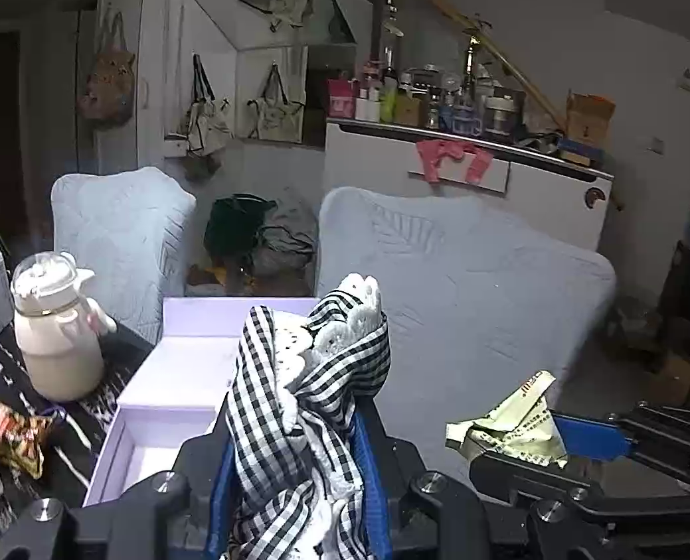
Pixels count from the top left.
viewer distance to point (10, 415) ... 28.8 cm
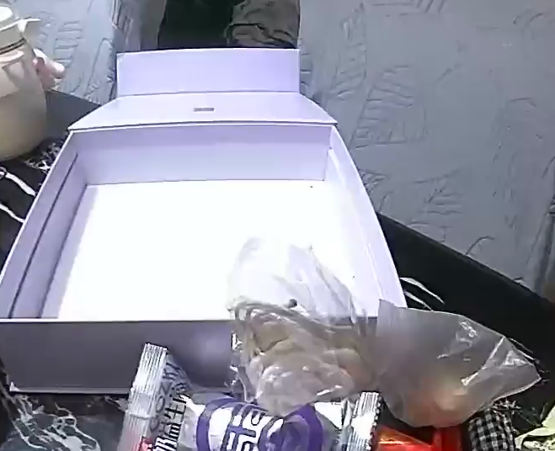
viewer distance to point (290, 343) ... 22.4 cm
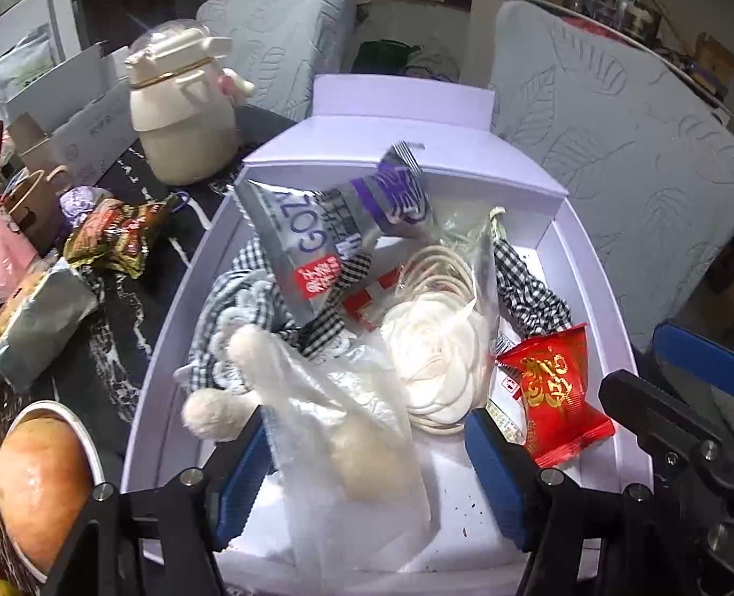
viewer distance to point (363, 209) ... 14.0 cm
